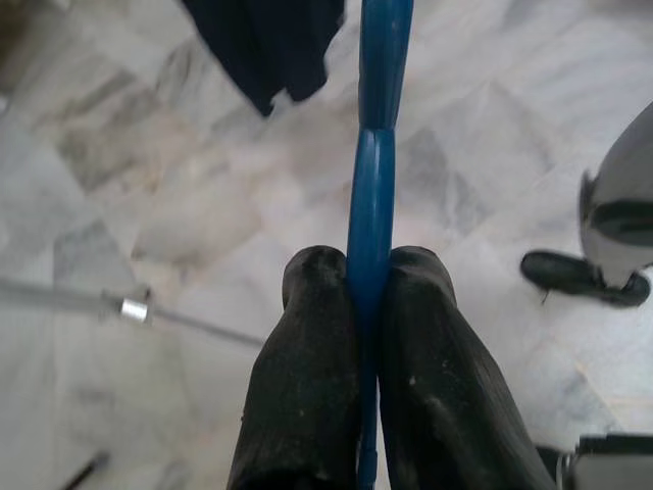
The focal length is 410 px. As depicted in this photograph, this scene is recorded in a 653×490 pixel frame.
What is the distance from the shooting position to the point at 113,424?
845 mm

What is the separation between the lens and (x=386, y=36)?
7.5cm

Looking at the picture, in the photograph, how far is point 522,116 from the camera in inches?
31.19

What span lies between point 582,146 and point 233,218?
70.3cm

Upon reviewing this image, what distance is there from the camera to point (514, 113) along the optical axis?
2.618 ft

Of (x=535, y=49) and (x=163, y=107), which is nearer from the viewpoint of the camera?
(x=535, y=49)

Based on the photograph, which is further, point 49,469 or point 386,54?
point 49,469

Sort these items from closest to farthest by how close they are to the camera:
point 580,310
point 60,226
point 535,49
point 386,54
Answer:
point 386,54
point 580,310
point 535,49
point 60,226

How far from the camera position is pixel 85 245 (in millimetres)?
1004

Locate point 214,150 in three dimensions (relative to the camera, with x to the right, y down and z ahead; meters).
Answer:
(-0.272, -0.232, 0.975)

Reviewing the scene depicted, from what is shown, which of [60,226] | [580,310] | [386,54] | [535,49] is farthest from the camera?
[60,226]

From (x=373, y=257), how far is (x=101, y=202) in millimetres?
1117

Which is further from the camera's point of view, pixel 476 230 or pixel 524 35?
pixel 524 35

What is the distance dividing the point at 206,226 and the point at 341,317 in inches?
35.45

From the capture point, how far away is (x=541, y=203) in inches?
28.49

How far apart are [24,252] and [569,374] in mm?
1248

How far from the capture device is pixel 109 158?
3.485 ft

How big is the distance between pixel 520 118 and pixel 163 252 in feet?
2.647

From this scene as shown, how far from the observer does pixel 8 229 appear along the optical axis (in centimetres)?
109.0

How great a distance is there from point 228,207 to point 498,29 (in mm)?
704

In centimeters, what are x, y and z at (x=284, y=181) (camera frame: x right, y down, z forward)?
(-9.8, -14.7, 90.3)

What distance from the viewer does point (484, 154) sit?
2.575ft

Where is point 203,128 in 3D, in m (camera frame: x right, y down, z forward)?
(-0.308, -0.294, 1.003)
